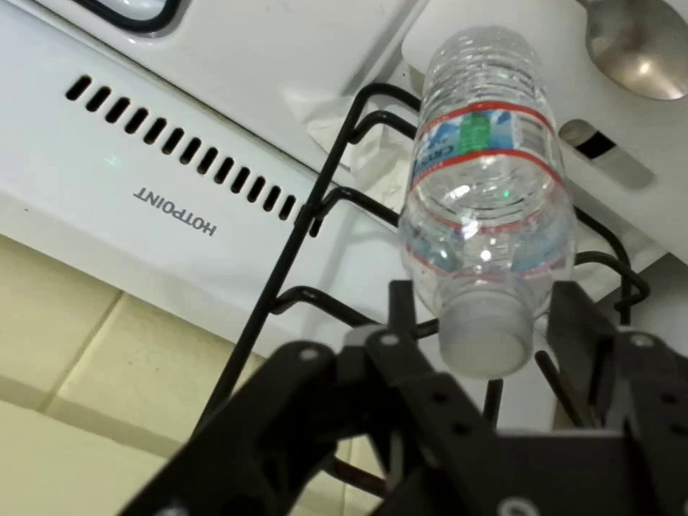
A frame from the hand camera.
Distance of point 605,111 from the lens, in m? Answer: 0.294 meters.
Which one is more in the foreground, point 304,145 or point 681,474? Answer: Point 681,474.
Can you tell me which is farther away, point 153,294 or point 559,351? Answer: Point 153,294.
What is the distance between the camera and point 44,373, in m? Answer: 0.273 meters.
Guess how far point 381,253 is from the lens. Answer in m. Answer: 0.358 meters.
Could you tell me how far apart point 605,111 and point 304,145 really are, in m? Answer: 0.185 meters.
